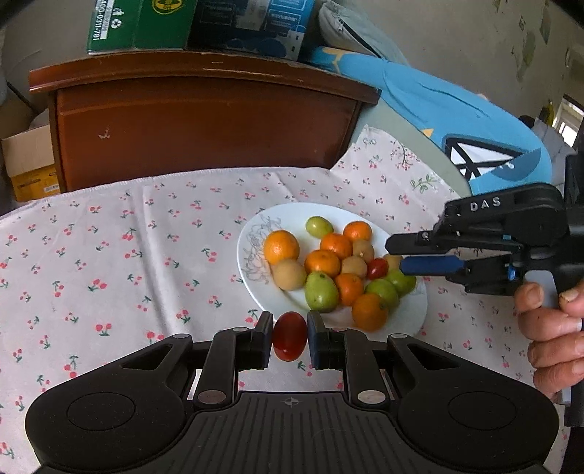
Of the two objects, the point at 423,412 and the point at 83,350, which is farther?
the point at 83,350

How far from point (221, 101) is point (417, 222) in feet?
1.01

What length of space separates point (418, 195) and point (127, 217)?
36.9 cm

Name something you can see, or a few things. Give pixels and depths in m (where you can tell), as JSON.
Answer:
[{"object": "red cherry tomato", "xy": [289, 337], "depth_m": 0.132}, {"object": "blue cloth", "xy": [456, 113], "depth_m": 0.278}, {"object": "white plate", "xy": [252, 233], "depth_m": 0.265}, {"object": "brown wooden cabinet", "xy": [204, 120], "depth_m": 0.295}, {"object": "cardboard box", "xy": [26, 160]}, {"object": "cherry-print tablecloth", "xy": [109, 255], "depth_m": 0.212}]

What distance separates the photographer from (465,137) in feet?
0.91

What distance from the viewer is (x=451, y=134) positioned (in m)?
0.29

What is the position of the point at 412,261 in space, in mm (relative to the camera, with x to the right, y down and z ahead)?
(103, 9, 219)

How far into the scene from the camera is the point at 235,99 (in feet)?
0.96

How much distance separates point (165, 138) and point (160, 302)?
20.5cm

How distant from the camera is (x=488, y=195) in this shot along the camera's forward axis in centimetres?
13.1

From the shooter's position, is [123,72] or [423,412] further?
[123,72]

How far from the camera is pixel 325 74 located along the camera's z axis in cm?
30.7

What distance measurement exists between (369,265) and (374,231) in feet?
0.25

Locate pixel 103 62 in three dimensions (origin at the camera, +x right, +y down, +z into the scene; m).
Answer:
(-0.188, -0.188, 0.170)

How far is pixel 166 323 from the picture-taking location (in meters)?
0.18

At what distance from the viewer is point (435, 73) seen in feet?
2.65

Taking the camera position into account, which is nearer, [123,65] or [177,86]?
[123,65]

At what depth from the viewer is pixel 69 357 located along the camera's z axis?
13.5cm
